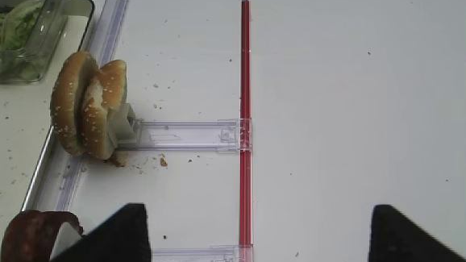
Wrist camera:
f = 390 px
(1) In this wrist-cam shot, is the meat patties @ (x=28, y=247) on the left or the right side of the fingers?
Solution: Left.
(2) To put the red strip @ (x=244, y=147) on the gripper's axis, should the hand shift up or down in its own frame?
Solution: Down.
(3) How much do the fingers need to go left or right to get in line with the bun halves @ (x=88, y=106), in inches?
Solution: Left 5.6 in.
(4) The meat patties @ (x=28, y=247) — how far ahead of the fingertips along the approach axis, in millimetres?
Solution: 125 mm.
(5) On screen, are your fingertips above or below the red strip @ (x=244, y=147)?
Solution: Below.
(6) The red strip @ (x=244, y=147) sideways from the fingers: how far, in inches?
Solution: Left 0.6 in.
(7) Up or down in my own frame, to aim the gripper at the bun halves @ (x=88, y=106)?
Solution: Down.
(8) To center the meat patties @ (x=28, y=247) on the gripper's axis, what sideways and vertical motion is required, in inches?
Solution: Left 6.2 in, down 4.1 in.
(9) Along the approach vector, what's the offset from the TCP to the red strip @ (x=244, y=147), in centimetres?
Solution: 26.6 cm.
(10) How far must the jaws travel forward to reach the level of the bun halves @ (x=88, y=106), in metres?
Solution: 0.213 m.
